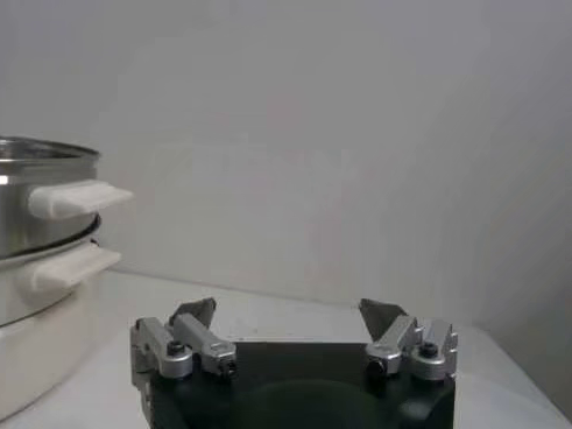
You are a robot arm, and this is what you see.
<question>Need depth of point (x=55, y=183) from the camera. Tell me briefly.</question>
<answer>Point (x=55, y=183) has a depth from the camera of 0.293 meters.</answer>
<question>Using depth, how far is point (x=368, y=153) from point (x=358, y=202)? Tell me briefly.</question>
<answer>Measured point to point, point (x=368, y=153) and point (x=358, y=202) are 0.076 meters apart.</answer>
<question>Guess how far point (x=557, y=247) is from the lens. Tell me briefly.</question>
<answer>The depth of point (x=557, y=247) is 0.592 meters.</answer>
